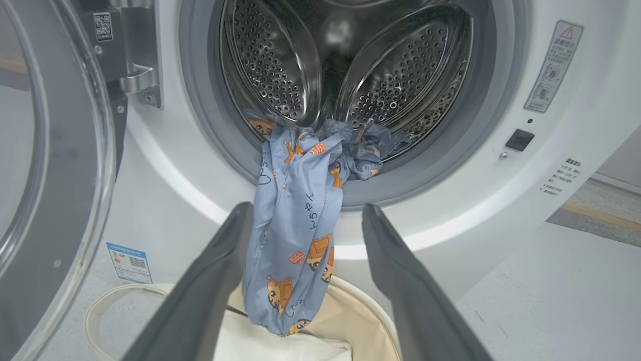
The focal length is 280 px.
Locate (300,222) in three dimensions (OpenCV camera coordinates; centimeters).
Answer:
(-2.6, 5.4, 34.6)

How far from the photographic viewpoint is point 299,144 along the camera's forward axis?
36.2cm

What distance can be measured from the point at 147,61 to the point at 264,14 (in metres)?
0.36

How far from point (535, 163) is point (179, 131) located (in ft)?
1.37

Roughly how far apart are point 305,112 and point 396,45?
0.803ft

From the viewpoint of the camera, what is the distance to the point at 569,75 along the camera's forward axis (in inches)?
10.06

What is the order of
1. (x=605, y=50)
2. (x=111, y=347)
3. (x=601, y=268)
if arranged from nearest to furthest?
(x=605, y=50) < (x=111, y=347) < (x=601, y=268)

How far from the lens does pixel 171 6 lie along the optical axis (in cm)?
24.4

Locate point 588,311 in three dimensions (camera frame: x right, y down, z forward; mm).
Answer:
(819, 400, 799)

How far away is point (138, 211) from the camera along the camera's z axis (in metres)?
0.39

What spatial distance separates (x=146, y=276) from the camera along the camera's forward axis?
0.49 m

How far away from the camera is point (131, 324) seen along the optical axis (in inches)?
18.74

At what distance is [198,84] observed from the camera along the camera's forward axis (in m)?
0.29

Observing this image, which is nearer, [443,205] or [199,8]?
[199,8]

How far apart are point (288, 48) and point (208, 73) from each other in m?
0.35

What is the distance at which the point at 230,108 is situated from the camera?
0.35 metres

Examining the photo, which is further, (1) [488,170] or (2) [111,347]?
(2) [111,347]
